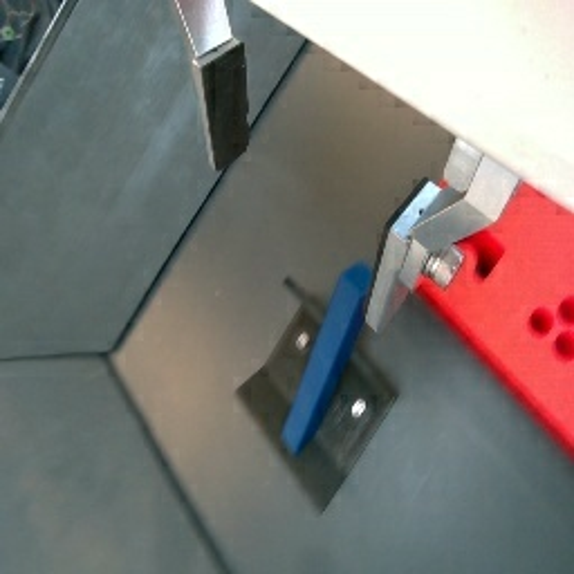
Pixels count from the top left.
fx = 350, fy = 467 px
Guess how far the spot at pixel x=81, y=543 is from the lens. Answer in mm. No need to be exact. Answer in JSON.
=> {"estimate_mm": 351}
Find the depth of the spot at pixel x=149, y=507. Answer in mm. No need to be exact. Answer in JSON.
=> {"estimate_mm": 381}
I'm trying to figure out if the spot at pixel x=496, y=415 or the spot at pixel x=144, y=456 is closer to the camera. Which? Answer in JSON.
=> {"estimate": "spot at pixel x=496, y=415"}
The spot at pixel x=315, y=202 and the spot at pixel x=474, y=406: which of them is farther from the lens? Answer in JSON.
=> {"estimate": "spot at pixel x=315, y=202"}
